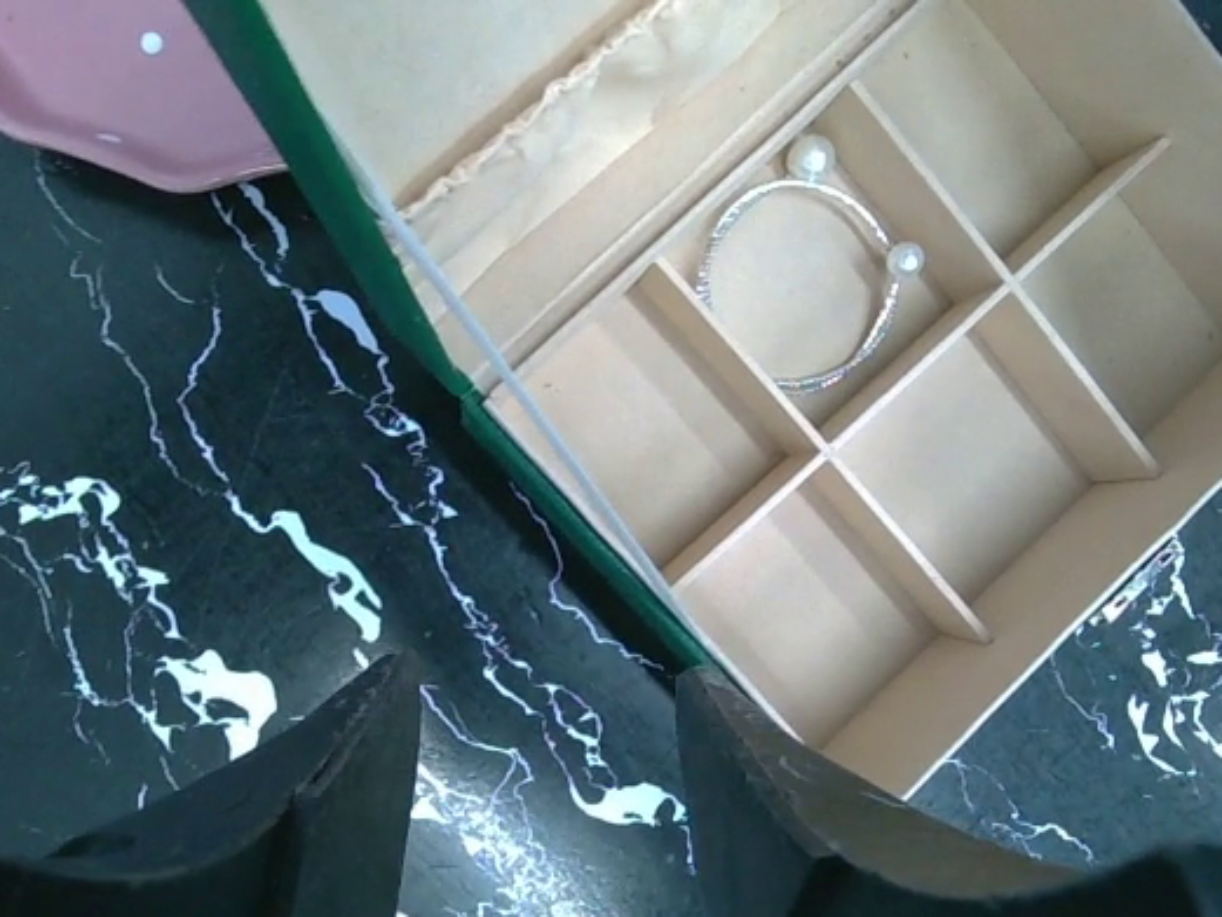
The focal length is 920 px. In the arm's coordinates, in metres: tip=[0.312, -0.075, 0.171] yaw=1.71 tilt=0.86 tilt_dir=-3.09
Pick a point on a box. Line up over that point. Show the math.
Box: at (880, 545)
Spot straight below the gripper: (508, 622)
Offset right in the image ≈ 0.122 m
Offset up in the image ≈ 0.026 m
Image right, in the arm's axes = (cos(yaw), sin(yaw)) = (cos(1.71), sin(1.71)) = (-0.139, 0.990)
Image up, in the arm's axes = (-sin(yaw), cos(yaw)) = (-0.990, -0.139)
Move = offset right × image right + offset up × image up = 0.122 × (-0.139, 0.990) + 0.026 × (-0.990, -0.139) = (-0.043, 0.117) m
Goal = tip + move = (0.312, -0.075) + (-0.043, 0.117) = (0.269, 0.042) m
Distance to move = √((-0.043)² + 0.117²) = 0.125 m
Already lined up (within 0.02 m)? 0.125 ≥ 0.02, so no
